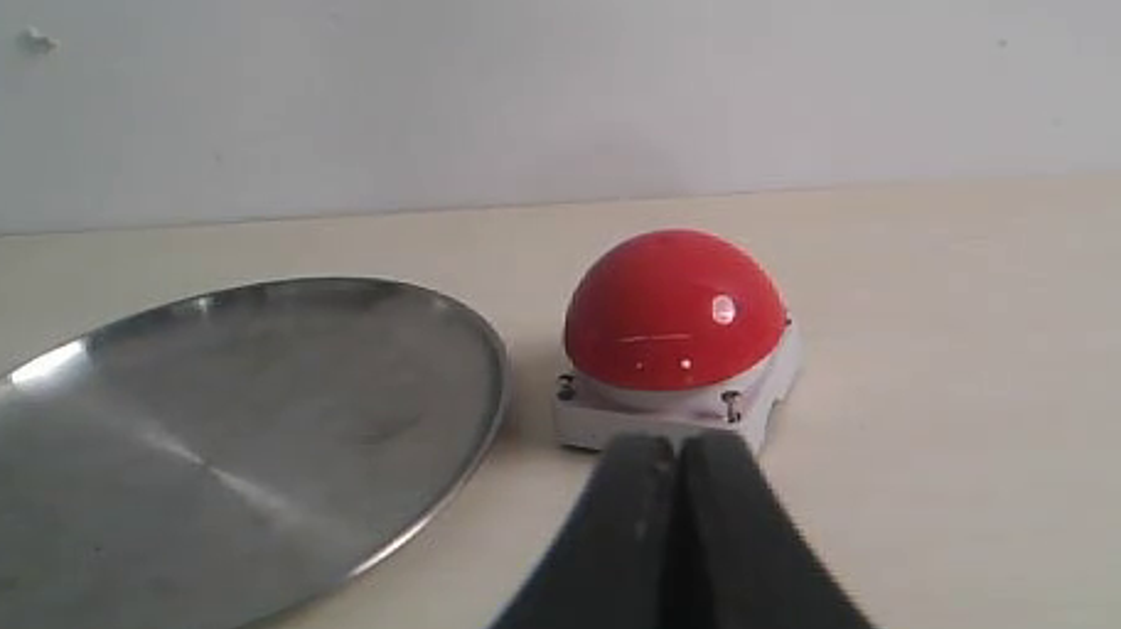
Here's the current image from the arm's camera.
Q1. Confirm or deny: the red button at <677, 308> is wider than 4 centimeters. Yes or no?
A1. Yes.

